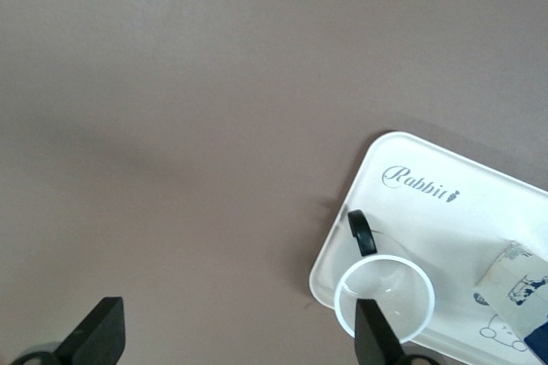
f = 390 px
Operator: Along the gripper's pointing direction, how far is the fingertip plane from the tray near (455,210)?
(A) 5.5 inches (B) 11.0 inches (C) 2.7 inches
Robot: B
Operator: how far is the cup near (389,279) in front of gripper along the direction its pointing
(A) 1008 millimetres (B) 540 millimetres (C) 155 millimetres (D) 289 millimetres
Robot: D
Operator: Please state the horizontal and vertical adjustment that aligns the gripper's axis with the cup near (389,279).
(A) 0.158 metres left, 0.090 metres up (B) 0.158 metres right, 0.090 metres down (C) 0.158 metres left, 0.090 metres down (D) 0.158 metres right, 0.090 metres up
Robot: B
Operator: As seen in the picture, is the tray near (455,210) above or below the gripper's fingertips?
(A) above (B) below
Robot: A
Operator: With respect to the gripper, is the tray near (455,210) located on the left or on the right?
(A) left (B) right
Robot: B
